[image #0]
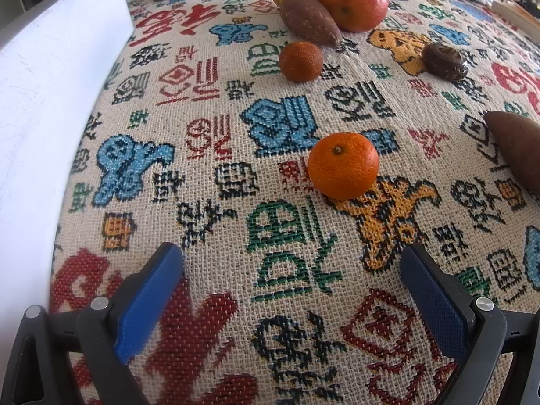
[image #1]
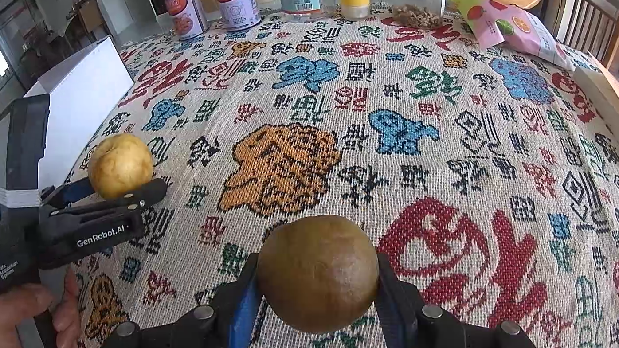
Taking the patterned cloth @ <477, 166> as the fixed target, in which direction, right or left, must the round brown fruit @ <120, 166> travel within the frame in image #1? right
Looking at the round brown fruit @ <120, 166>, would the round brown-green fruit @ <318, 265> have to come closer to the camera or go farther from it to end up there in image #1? farther
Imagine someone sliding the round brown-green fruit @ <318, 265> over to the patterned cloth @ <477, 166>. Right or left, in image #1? right
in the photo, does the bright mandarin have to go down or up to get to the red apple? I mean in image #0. up
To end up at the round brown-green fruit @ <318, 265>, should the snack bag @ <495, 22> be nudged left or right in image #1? left
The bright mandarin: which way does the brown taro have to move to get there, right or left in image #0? left
